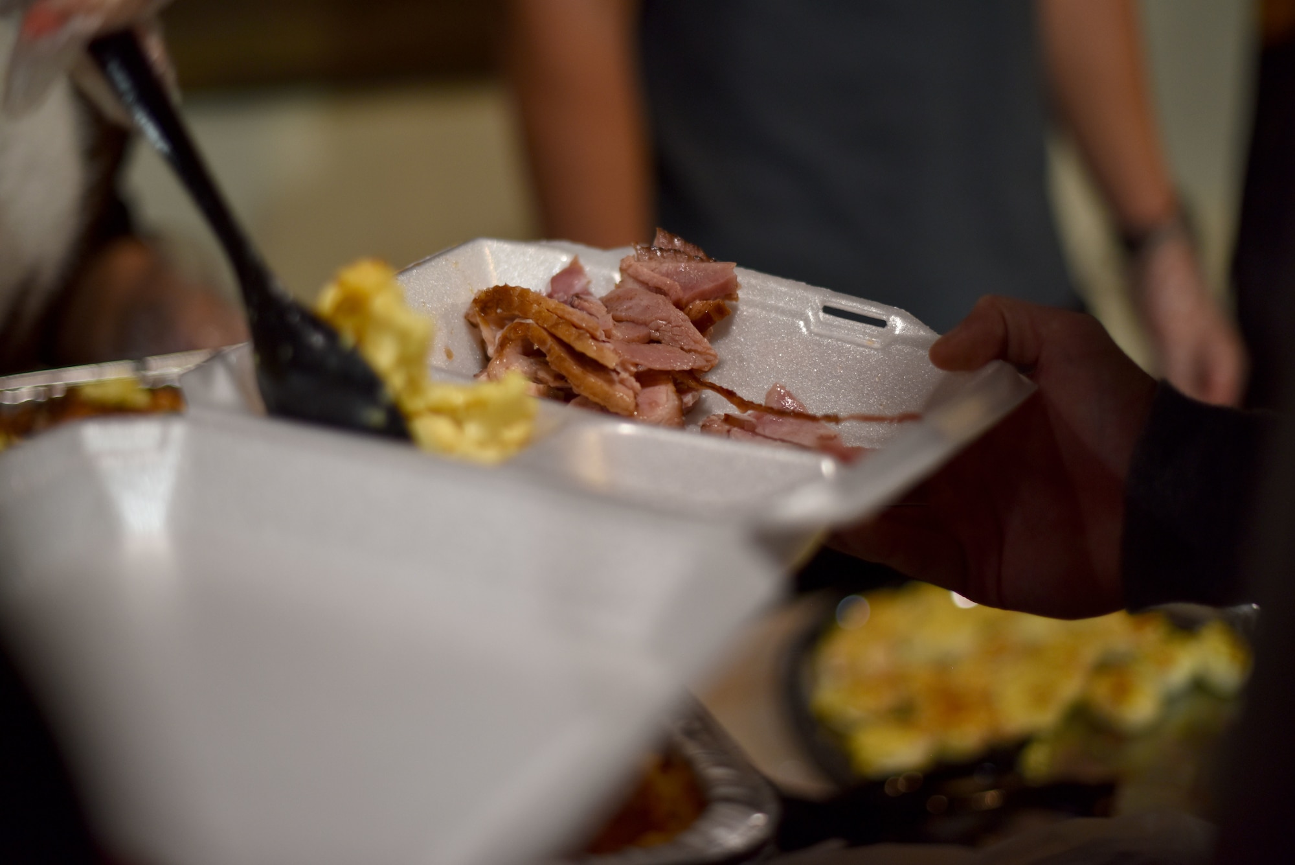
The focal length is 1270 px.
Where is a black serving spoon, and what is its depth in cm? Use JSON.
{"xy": [272, 311], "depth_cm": 44.3}
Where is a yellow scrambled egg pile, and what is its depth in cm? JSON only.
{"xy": [998, 676], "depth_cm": 77.1}
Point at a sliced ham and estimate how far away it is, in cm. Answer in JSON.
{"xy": [783, 426], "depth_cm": 49.8}
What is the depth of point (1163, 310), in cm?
98.0
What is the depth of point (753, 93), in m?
0.85
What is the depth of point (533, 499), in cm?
37.6
